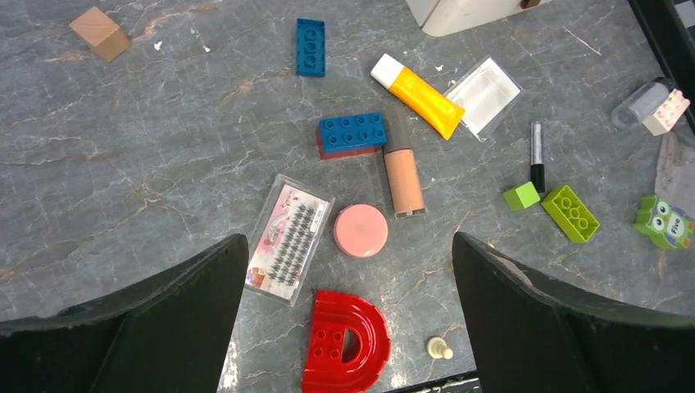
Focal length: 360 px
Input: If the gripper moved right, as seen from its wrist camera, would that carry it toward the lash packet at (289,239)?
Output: No
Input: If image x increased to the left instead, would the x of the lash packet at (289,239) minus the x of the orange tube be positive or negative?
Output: Positive
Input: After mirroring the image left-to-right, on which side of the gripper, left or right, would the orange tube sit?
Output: Left
